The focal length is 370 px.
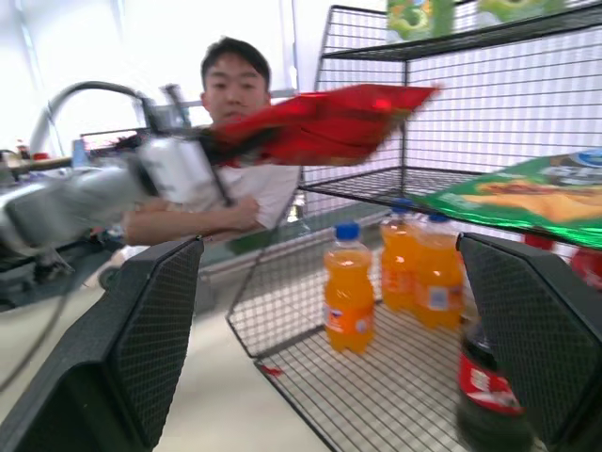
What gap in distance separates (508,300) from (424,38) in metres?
0.392

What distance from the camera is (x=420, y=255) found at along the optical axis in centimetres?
46.1

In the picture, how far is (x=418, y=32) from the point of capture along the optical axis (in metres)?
0.398

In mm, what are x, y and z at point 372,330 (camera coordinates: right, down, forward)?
(90, 124, 439)

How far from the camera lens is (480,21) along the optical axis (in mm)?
370

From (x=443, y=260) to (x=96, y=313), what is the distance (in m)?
0.431

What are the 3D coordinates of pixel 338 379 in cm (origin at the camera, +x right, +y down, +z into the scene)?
(4.5, 16.8, 40.5)

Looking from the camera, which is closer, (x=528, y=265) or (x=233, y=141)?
(x=528, y=265)

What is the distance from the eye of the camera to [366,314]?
0.423 m

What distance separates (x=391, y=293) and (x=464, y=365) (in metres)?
0.223

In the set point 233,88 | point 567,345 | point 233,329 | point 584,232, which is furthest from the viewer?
point 233,88

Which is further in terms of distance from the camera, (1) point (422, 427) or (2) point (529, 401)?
(1) point (422, 427)

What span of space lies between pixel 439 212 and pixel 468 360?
12.3 centimetres

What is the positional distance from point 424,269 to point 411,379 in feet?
0.425

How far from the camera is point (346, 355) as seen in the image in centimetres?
44.2

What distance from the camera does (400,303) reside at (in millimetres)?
513

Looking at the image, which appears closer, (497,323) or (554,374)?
(554,374)

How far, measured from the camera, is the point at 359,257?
0.415 meters

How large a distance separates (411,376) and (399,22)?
0.388m

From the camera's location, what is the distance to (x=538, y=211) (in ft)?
0.716

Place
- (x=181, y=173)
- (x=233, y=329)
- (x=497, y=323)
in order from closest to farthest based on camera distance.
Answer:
(x=497, y=323)
(x=181, y=173)
(x=233, y=329)

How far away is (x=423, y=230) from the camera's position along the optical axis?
464 mm

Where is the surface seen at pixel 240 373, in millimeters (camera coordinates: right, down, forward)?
(-65, 170, 427)
